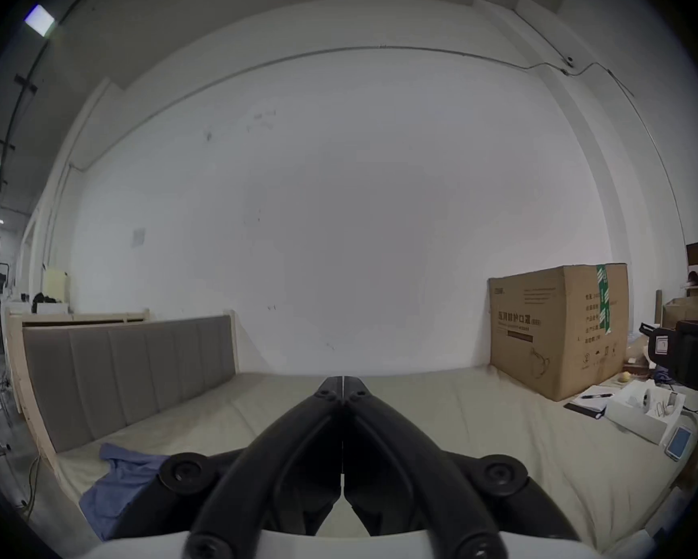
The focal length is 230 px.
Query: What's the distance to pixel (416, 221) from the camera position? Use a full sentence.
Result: From the lens, pixel (416, 221) is about 1.24 m away.
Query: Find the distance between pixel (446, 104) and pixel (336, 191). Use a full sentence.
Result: Measured in 3D, the distance from pixel (446, 104) to pixel (336, 191) is 1.12 m.
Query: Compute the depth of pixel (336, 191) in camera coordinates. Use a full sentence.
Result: The depth of pixel (336, 191) is 1.30 m.
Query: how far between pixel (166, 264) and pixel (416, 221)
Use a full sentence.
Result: A string stretched from pixel (166, 264) to pixel (416, 221) would measure 1.77 m.
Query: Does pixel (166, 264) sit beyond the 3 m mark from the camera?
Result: No.
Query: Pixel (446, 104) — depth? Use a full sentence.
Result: In camera coordinates, pixel (446, 104) has a depth of 1.28 m.
